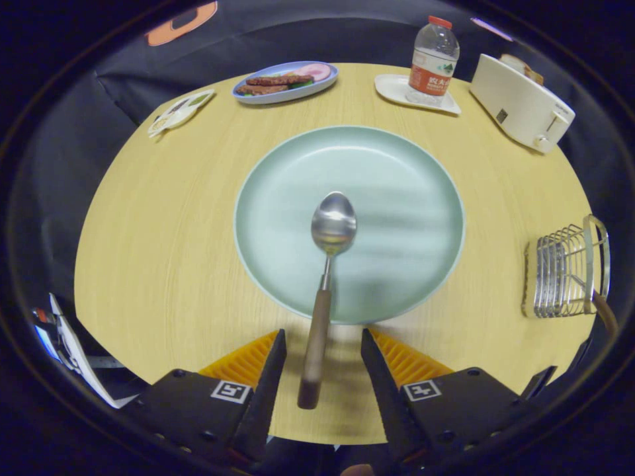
What's the camera's distance to the green plate at <399, 198>? 18.7 centimeters.
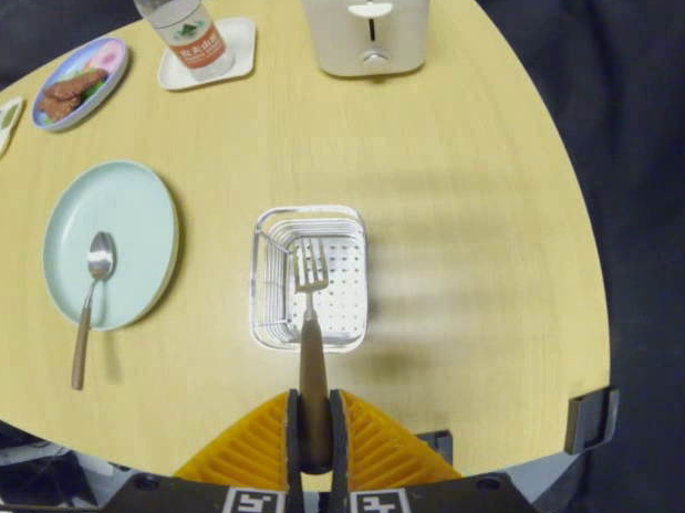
What's the camera's distance to the small white tray at <240, 46>? 38.0 centimeters.
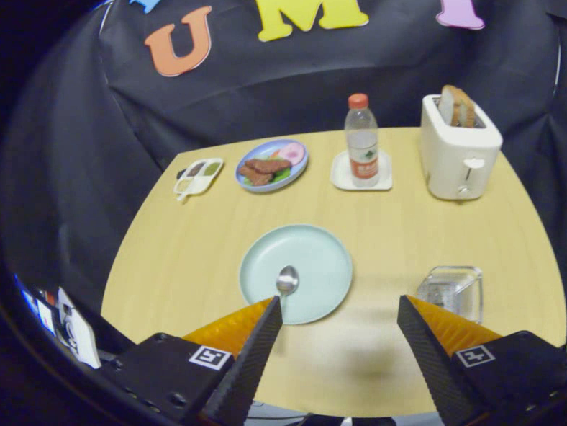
What's the camera's distance to the pale wooden table at <378, 239>? 38.7 centimeters.
